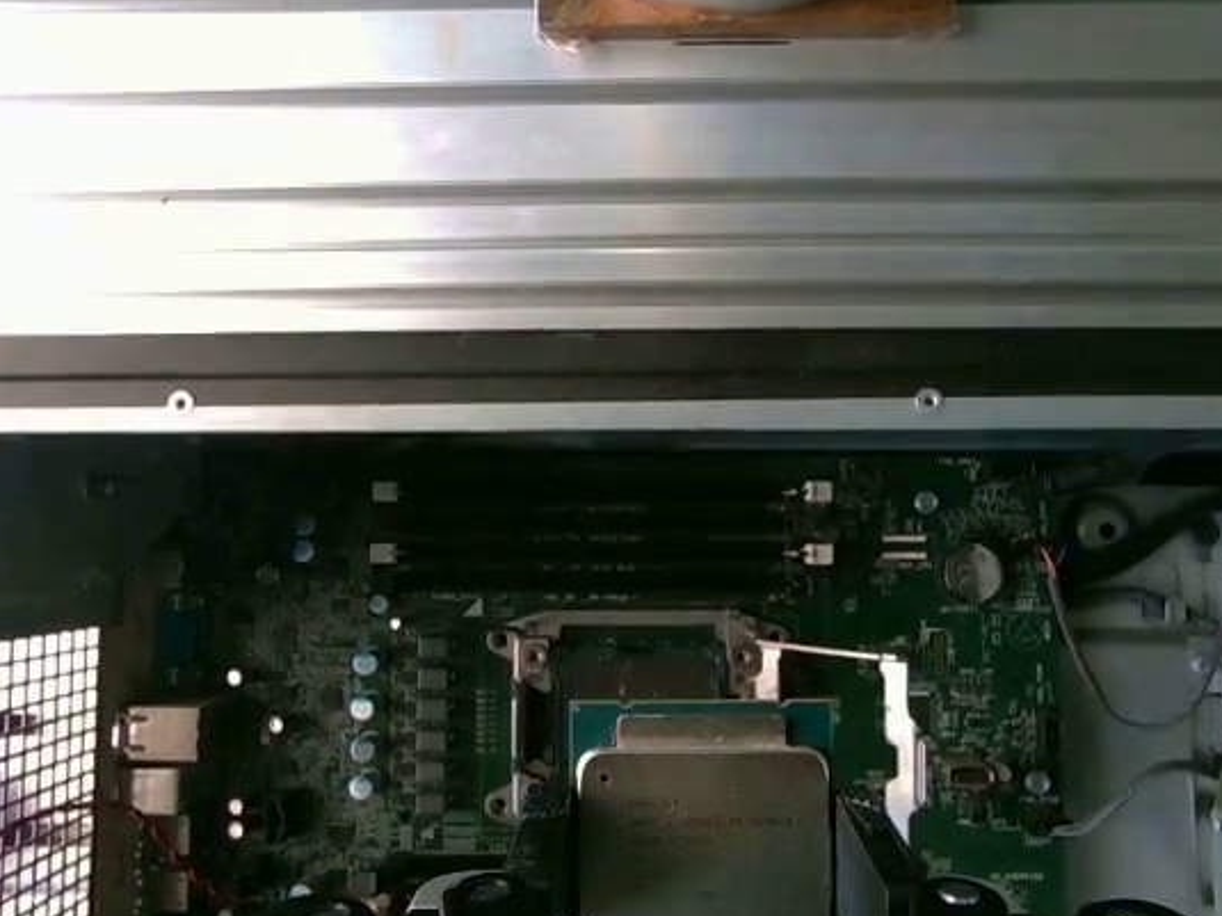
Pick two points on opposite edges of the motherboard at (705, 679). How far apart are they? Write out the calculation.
Real span ≈ 30.4 cm
Edges: (157, 664), (1057, 690)
Apparent span = sqrt((1057 - 157)^2 + (690 - 664)^2) = 900 px
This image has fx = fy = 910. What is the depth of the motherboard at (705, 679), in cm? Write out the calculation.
Distance = focal length * real span / apparent span = 910 * 30.4 / 900 = 30.7 cm
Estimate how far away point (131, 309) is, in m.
0.35
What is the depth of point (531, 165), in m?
0.34
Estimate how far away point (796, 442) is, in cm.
30.6
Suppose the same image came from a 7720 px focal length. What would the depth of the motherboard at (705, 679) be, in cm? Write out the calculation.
Distance = focal length * real span / apparent span = 7720 * 30.4 / 900 = 260.8 cm
